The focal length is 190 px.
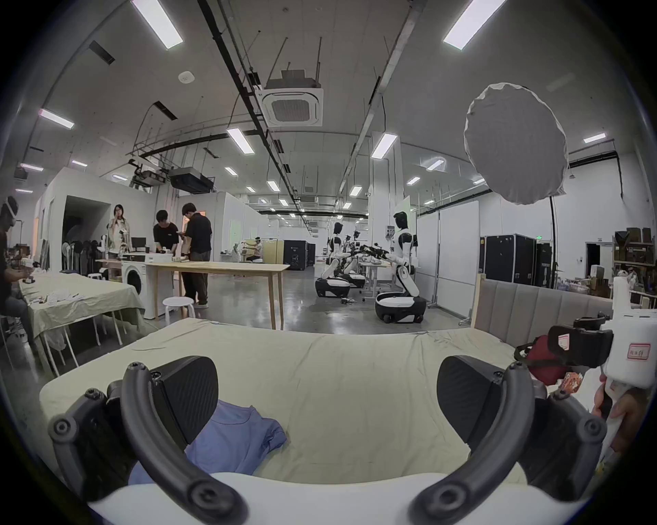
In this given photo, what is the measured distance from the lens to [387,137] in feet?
11.459

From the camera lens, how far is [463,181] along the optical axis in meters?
7.230

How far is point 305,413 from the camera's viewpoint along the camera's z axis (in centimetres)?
46.0

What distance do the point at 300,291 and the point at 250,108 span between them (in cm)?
413.8

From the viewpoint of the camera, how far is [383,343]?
3.191 feet

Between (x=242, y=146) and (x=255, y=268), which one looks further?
(x=242, y=146)

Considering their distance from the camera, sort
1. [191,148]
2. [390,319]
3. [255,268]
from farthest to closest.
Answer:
[191,148]
[390,319]
[255,268]

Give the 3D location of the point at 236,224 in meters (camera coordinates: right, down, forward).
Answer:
(-3.644, -1.538, 7.033)

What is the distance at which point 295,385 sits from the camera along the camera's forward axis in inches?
23.52

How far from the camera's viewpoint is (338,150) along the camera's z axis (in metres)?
6.842

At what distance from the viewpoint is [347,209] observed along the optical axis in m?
8.183

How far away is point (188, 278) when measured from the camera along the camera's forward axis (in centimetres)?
257.5

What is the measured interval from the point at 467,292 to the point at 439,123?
5.335m

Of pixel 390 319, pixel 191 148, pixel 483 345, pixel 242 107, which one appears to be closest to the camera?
pixel 483 345

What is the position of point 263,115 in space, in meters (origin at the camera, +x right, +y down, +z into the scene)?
(-1.120, -2.560, 2.615)

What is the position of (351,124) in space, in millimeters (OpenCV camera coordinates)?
(756, -4517, 5280)

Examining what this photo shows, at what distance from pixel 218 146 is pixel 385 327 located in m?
8.296

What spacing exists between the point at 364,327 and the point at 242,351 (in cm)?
188.2

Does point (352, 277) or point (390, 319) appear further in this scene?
point (352, 277)

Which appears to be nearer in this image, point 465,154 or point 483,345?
point 483,345

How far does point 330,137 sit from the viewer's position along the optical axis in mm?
6011

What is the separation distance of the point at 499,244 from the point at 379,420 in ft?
14.857

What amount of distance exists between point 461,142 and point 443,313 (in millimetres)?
6295
